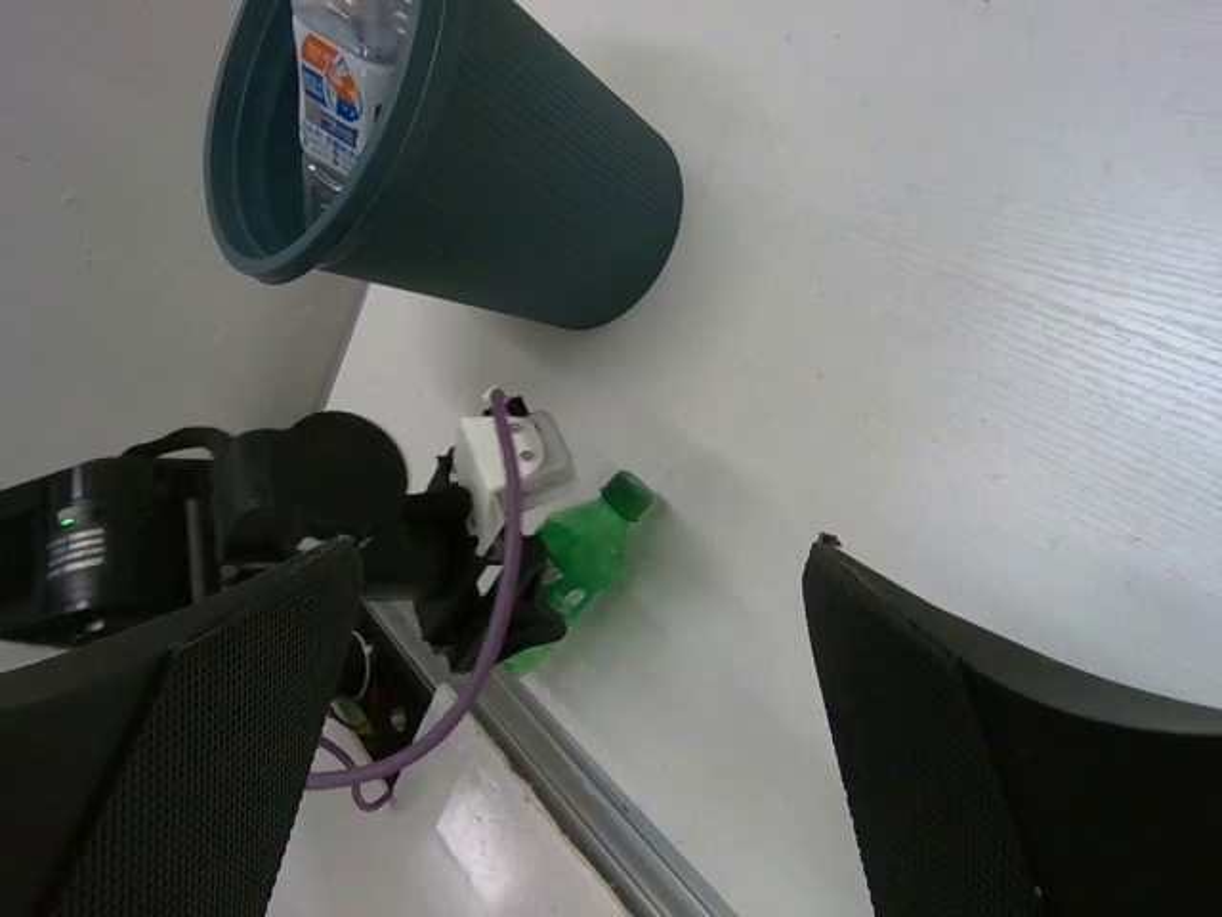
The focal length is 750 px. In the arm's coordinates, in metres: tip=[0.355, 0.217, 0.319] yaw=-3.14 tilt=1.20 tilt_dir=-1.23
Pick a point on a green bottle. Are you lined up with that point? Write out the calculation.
Green bottle: pixel (583, 535)
Where the gripper would land if lowered vertically: (984, 592)
Offset right in the picture ~ -0.224 m
Offset up in the picture ~ 0.037 m
Picture right, in the arm's axes = (cos(yaw), sin(yaw)) = (cos(-3.14), sin(-3.14)) = (-1.000, -0.002)
Picture up, in the arm's axes = (-sin(yaw), cos(yaw)) = (0.002, -1.000)
Move = offset right * picture right + offset up * picture up = -0.224 * (-1.000, -0.002) + 0.037 * (0.002, -1.000) = (0.224, -0.037) m
Goal = tip + move = (0.355, 0.217) + (0.224, -0.037) = (0.579, 0.180) m
Distance to move = sqrt(0.224**2 + (-0.037)**2) = 0.227 m
Lined up (within 0.02 m)? 0.227 >= 0.02, so no
